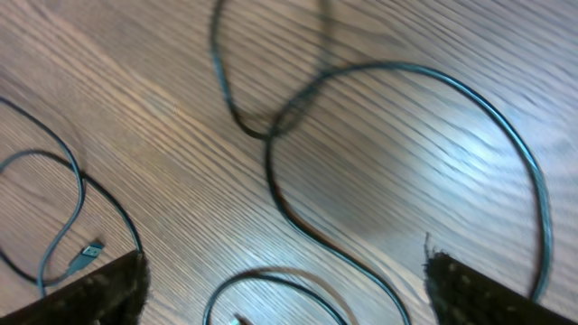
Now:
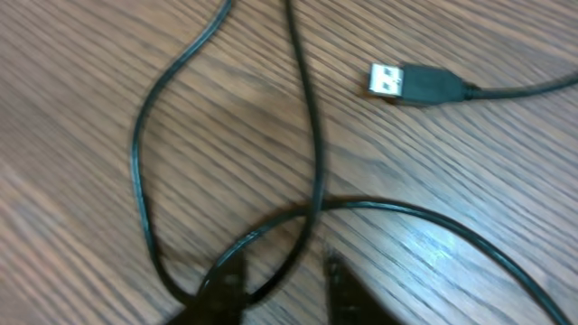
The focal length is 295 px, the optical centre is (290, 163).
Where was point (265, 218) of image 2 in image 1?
[306, 85]
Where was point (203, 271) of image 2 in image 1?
[267, 123]
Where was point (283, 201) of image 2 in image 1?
[317, 72]
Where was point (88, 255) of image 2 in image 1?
[195, 122]
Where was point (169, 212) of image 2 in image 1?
[241, 89]
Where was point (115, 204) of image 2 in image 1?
[205, 88]
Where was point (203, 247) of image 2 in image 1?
[267, 110]
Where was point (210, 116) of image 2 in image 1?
[261, 16]
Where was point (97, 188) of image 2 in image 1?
[192, 78]
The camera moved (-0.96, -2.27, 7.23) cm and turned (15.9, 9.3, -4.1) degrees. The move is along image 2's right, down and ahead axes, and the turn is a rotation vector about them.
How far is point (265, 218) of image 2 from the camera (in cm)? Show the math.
Match in image 1: (306, 85)
Lens distortion: small
Without the rotation = (306, 85) rotated by (-15.9, -9.3, 4.1) degrees = (260, 168)
Disparity in y = 168 - 218 = -50 px
Pixels from centre = 168 - 163 = 5 px
Depth = (focal length · move down - pixels from centre · move ahead) / disparity = (295 · (-2.27) - 5 · 7.23) / (-50) = (-669.65 - 36.15) / (-50) = -705.8 / (-50) = 14.1 cm
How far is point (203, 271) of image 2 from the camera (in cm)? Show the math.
Match in image 1: (267, 123)
Lens distortion: small
Without the rotation = (267, 123) rotated by (-15.9, -9.3, 4.1) degrees = (218, 202)
Disparity in y = 202 - 271 = -69 px
Pixels from centre = 202 - 163 = 39 px
Depth = (focal length · move down - pixels from centre · move ahead) / disparity = (295 · (-2.27) - 39 · 7.23) / (-69) = (-669.65 - 281.97) / (-69) = -951.62 / (-69) = 13.8 cm
